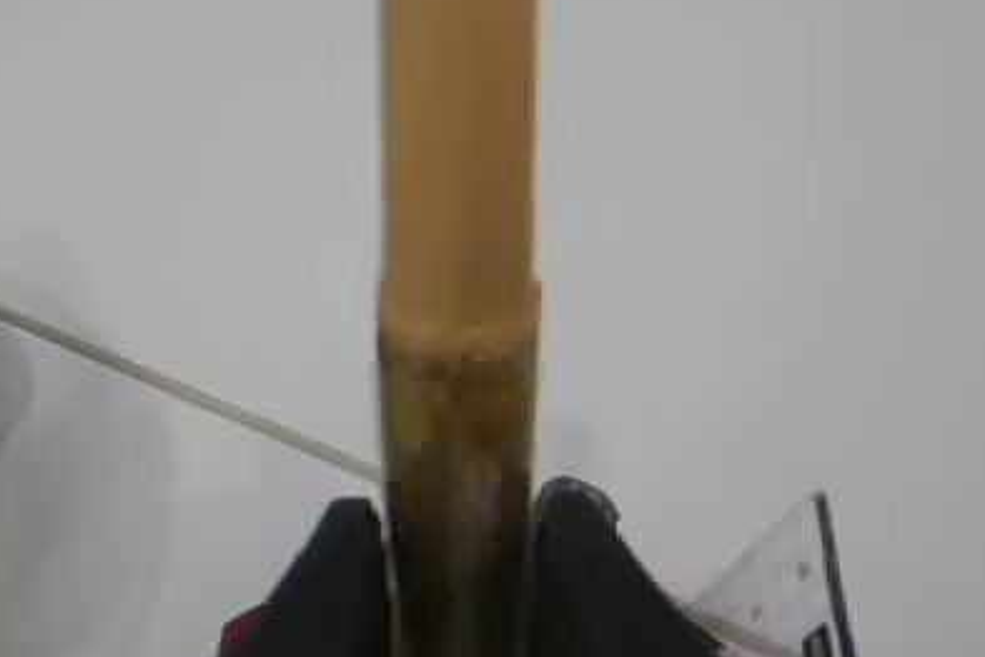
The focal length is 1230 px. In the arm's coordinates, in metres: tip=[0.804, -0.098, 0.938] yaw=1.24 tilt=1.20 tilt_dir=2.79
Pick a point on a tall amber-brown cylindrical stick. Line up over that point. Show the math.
Tall amber-brown cylindrical stick: at (459, 96)
Spot straight below the gripper: (454, 530)
Offset right in the image ≈ -0.003 m
Offset up in the image ≈ 0.008 m
Image right, in the arm's axes = (cos(yaw), sin(yaw)) = (cos(1.24), sin(1.24)) = (0.325, 0.946)
Image up, in the arm's axes = (-sin(yaw), cos(yaw)) = (-0.946, 0.325)
Move = offset right · image right + offset up · image up = -0.003 · (0.325, 0.946) + 0.008 · (-0.946, 0.325) = (-0.009, 0.000) m
New position = tip + move = (0.804, -0.098) + (-0.009, 0.000) = (0.795, -0.098) m
Distance to move = √((-0.009)² + 0.000²) = 0.009 m
Lined up already (within 0.02 m)? 0.009 < 0.02, so yes
